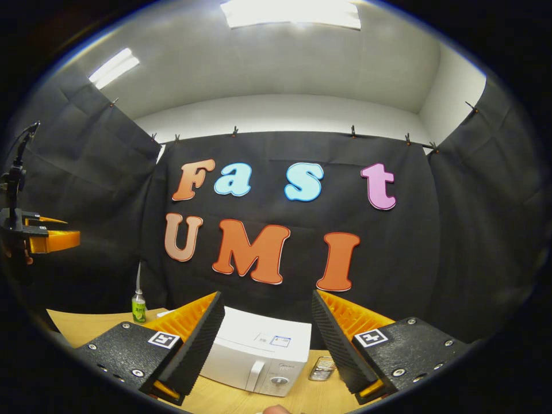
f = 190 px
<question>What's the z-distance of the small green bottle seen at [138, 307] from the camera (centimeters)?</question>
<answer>About 43.0 centimeters</answer>
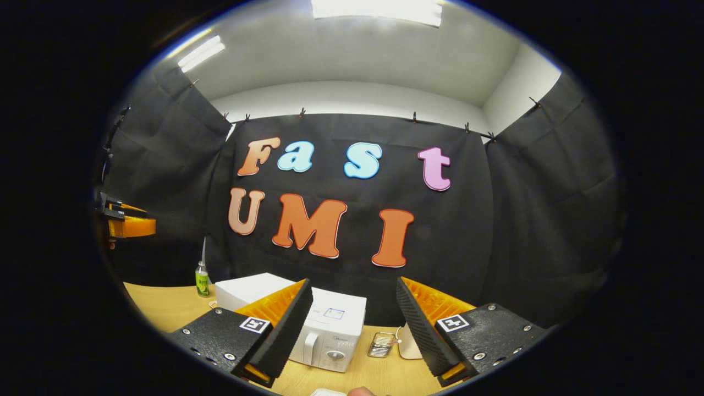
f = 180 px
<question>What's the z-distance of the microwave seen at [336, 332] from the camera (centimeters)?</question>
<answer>About 27.5 centimeters</answer>
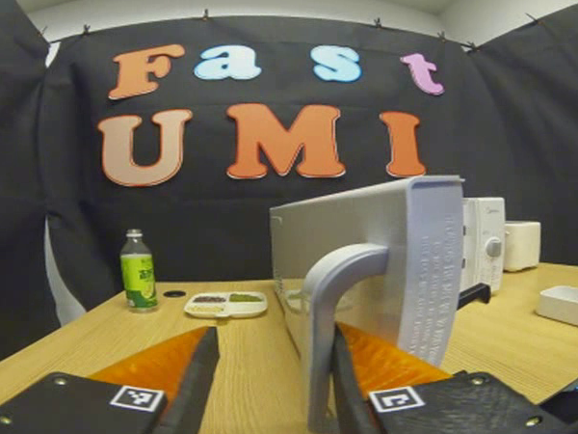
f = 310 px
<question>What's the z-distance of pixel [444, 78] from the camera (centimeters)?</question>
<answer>About 122.7 centimeters</answer>
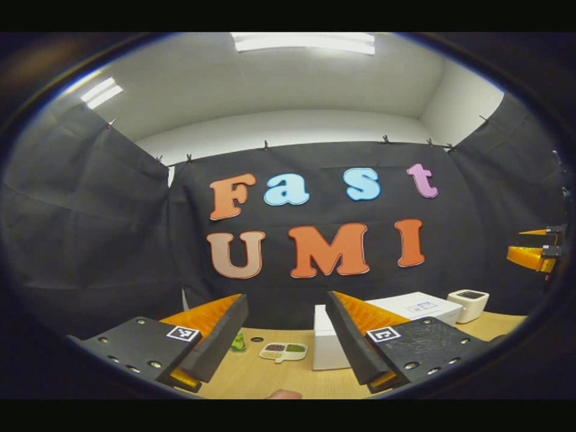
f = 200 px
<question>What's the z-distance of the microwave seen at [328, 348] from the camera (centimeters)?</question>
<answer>About 40.0 centimeters</answer>
